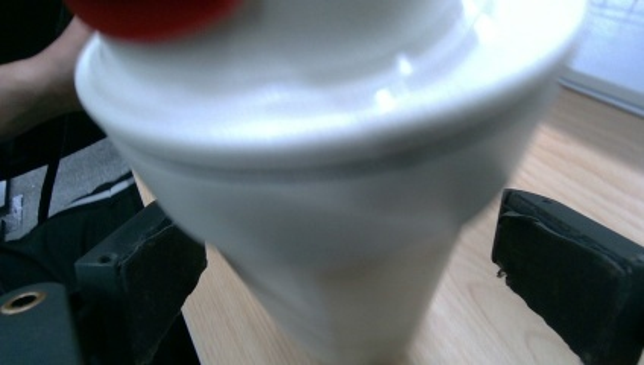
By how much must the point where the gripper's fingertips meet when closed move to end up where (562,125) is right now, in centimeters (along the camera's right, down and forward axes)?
(16.2, -4.7, 12.0)

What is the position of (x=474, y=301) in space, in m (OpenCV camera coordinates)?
(0.074, 0.058, 0.158)

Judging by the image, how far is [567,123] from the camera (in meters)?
0.23

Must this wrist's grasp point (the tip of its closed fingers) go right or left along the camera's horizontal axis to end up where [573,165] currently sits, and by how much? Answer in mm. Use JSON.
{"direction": "right", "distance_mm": 150}

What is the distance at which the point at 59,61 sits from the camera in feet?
0.97

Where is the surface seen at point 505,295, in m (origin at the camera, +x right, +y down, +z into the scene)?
(0.089, 0.055, 0.159)

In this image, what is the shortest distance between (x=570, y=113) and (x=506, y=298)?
16.4 centimetres

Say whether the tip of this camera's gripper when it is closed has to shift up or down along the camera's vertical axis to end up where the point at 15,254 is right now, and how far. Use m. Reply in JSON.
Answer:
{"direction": "down", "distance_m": 0.061}

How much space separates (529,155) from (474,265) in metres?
0.10

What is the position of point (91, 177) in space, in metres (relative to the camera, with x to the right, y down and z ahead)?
(-0.894, -0.019, 1.277)

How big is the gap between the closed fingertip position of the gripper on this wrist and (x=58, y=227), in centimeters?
33.9

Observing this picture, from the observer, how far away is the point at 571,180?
19.9 cm

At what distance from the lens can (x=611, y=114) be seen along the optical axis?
0.765 ft

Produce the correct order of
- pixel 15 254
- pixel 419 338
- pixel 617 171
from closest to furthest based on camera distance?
pixel 419 338 → pixel 617 171 → pixel 15 254

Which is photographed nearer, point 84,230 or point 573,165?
point 573,165

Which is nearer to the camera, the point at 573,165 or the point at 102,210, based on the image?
the point at 573,165

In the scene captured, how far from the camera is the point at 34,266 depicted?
0.30m

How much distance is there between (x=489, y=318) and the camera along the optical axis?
15.2 cm

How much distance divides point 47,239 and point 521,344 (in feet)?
1.27

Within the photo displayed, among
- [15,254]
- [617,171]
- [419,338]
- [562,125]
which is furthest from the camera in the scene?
[15,254]

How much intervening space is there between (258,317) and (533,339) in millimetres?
127

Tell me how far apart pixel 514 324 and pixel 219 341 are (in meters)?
0.14

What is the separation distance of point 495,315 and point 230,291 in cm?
13.4

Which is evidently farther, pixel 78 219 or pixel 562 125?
pixel 78 219

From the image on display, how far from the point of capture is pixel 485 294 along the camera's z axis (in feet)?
0.53

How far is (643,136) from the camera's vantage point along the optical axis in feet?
0.71

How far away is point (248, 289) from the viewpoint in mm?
178
